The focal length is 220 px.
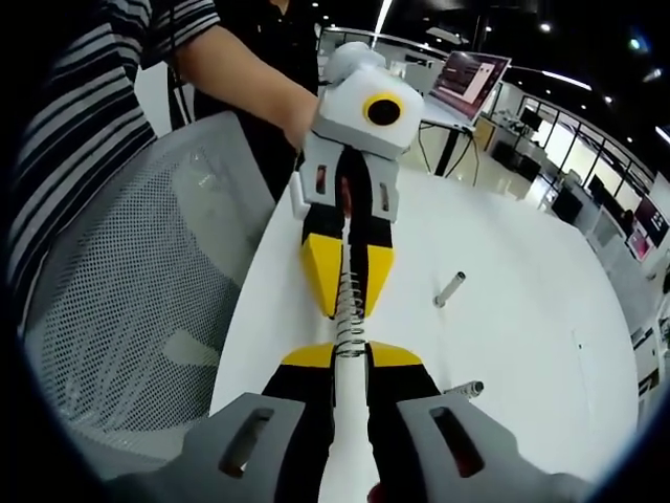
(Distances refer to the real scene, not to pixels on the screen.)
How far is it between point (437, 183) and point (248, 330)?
1.658ft

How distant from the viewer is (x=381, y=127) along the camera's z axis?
0.124 metres

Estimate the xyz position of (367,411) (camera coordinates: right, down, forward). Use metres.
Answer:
(0.022, 0.150, 0.162)

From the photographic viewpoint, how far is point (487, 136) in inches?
139.37

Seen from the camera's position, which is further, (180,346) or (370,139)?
(180,346)

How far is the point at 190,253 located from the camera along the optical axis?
0.201m

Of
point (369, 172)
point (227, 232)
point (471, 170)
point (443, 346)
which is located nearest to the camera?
point (369, 172)

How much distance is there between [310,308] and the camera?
0.232m

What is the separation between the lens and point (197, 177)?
20.8 centimetres

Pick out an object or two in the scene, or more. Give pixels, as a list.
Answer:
- mesh chair (136, 314)

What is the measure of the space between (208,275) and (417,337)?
247 mm

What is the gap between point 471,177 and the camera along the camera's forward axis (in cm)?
266.2

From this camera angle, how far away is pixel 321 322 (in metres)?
0.223

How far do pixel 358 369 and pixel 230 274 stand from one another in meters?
0.186

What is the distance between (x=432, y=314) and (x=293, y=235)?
0.213m

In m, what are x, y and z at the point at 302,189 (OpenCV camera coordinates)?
(-0.027, -0.038, 0.138)

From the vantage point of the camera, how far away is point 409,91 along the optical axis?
10.4 centimetres

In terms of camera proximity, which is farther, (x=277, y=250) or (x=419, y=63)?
(x=419, y=63)
